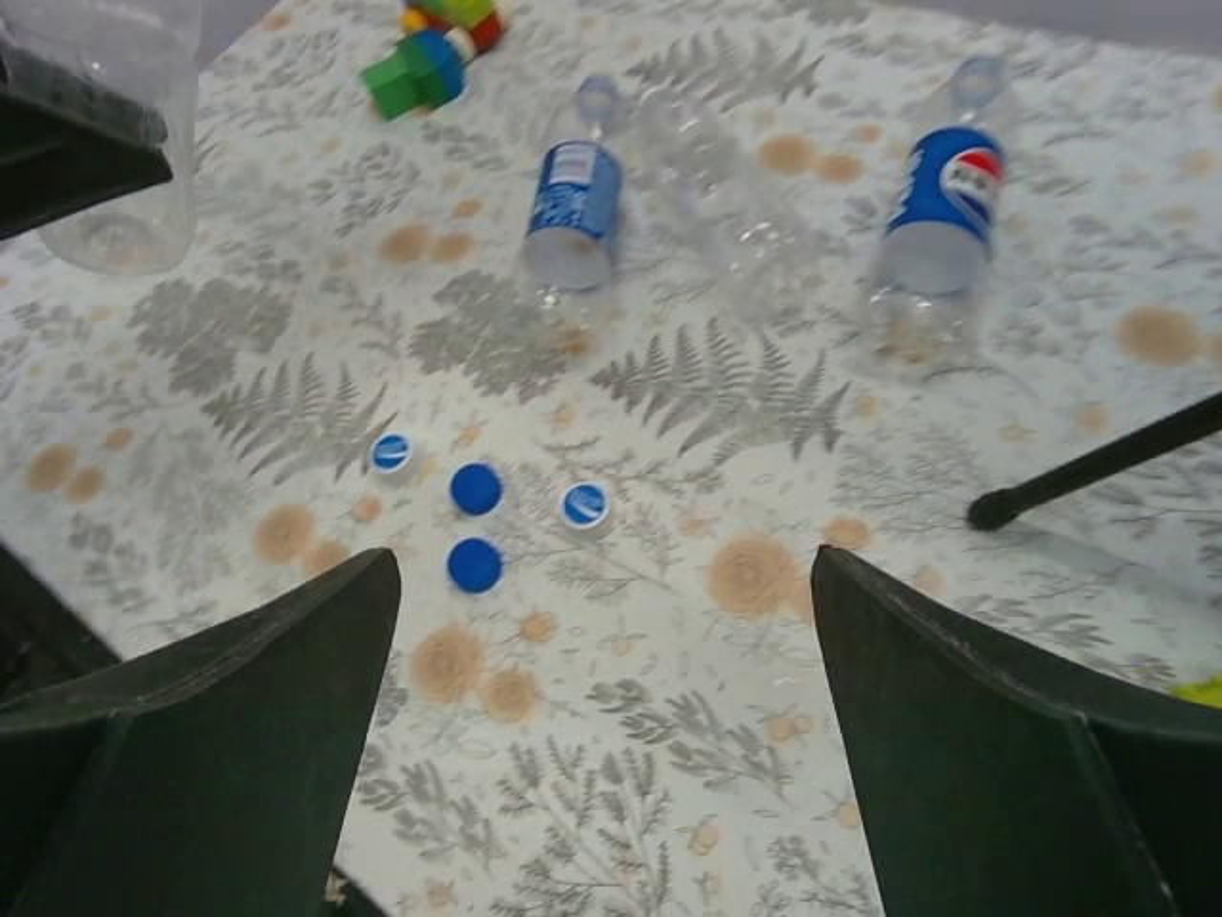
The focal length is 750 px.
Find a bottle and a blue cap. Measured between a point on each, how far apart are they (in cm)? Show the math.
Bottle: at (936, 249), depth ≈ 41.2 cm
Blue cap: at (472, 564), depth ≈ 42.2 cm
Gap in the image plane ≈ 31.2 cm
Depth gap = 42.2 - 41.2 = 1.0 cm
Distance = sqrt(gap in the image plane^2 + depth gap^2) = sqrt(31.2^2 + 1.0^2) = 31.2 cm
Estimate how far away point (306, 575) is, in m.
0.454
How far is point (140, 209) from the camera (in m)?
0.315
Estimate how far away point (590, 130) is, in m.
0.583
